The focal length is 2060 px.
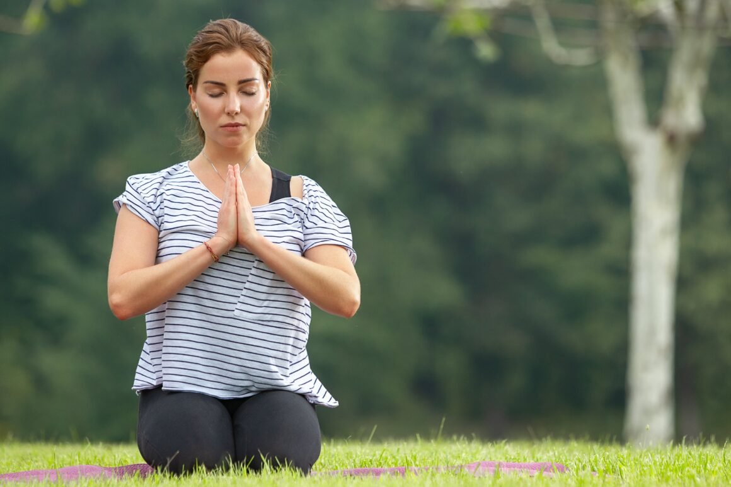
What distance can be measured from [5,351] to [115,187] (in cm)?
406

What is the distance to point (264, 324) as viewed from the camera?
21.5ft

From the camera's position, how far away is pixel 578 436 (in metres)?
37.5

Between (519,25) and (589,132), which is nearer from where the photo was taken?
(519,25)

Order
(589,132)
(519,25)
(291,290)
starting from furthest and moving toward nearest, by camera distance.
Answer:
(589,132)
(519,25)
(291,290)

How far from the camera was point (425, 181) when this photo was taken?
4306 centimetres

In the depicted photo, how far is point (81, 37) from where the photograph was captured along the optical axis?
39.6 meters

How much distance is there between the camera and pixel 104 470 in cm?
694

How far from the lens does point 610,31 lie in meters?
21.5

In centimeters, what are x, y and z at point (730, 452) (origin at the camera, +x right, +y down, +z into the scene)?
(144, 82, 812)

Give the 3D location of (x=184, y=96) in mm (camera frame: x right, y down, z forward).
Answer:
(-3440, -2788, 39125)

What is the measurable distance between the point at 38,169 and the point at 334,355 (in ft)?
22.5

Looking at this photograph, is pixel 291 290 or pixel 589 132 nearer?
pixel 291 290

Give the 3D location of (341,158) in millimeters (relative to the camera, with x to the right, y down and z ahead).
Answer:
(-461, -1617, 39156)

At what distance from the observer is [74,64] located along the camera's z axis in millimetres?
39656

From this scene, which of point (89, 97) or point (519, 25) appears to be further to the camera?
point (89, 97)

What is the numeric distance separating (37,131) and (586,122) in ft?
34.0

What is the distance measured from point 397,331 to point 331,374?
281 cm

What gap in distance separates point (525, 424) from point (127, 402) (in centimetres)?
992

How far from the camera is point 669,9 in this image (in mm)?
19719

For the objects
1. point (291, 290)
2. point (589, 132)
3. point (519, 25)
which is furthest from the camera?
point (589, 132)

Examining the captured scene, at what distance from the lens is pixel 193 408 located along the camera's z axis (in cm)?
634

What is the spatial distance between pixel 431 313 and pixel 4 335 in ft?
29.4
